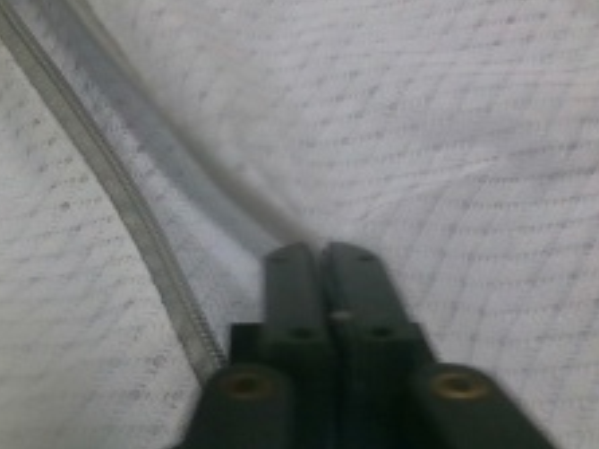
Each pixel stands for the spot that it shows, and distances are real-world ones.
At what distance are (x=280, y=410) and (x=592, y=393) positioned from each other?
0.223 ft

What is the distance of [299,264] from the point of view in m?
0.094

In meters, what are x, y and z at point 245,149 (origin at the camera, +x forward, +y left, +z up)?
(0.114, 0.011, 0.014)

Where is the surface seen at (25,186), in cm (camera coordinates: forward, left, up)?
(12.4, 6.0, 0.8)

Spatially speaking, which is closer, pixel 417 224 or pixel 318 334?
pixel 318 334

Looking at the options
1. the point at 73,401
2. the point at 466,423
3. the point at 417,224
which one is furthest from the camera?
the point at 417,224

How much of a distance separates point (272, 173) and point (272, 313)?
0.038 metres

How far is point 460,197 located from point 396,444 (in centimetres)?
6.1

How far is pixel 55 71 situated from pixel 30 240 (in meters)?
0.045

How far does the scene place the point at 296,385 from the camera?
0.249ft

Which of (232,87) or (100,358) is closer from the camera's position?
(100,358)

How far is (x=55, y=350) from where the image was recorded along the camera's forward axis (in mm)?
98

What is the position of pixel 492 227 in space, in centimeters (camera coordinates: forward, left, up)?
(11.9, -3.8, -0.1)

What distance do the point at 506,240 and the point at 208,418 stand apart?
0.253ft

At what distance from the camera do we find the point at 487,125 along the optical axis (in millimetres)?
130

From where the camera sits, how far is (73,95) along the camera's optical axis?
0.423ft

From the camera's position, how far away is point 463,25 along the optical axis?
14.3 centimetres

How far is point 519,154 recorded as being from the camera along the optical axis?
0.126 metres

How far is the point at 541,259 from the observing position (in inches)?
4.55

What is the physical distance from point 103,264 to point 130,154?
2.5 centimetres

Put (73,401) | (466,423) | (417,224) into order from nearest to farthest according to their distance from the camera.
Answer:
(466,423), (73,401), (417,224)

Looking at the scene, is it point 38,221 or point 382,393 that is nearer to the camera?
point 382,393

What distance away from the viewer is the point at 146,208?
0.109 meters
